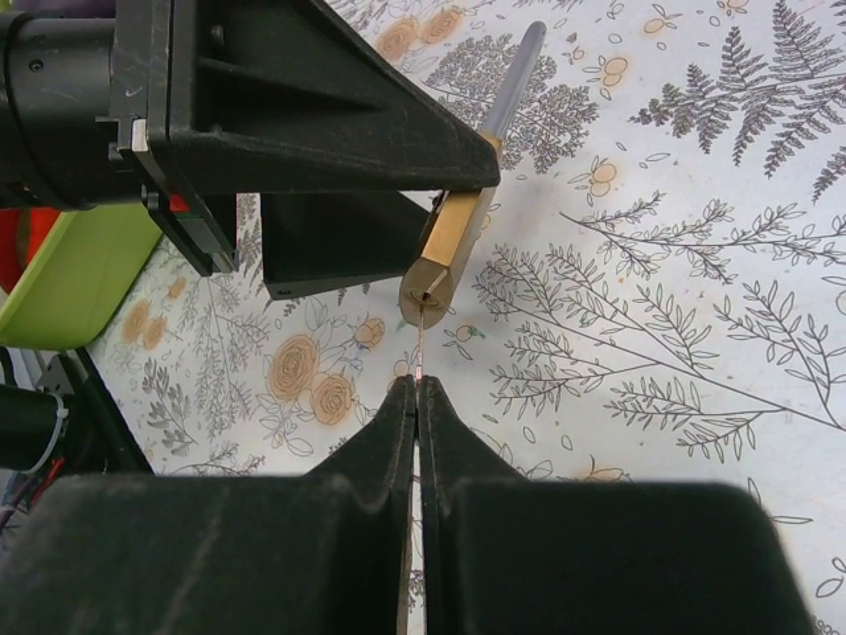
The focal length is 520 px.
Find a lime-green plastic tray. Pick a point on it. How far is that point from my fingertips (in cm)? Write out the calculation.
Where the fingertips would meet: pixel (418, 390), depth: about 14.9 cm
Lime-green plastic tray: pixel (81, 274), depth: about 41.2 cm
Ahead = object depth - fingertip depth = 41.2 - 14.9 = 26.3 cm
Right of the fingertips: about -27.3 cm
Down from the fingertips: about -5.8 cm
Distance = sqrt(ahead^2 + right^2 + down^2) = sqrt(26.3^2 + (-27.3)^2 + (-5.8)^2) = 38.3 cm
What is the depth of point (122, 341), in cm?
43.2
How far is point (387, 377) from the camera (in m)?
0.255
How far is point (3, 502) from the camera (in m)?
0.451
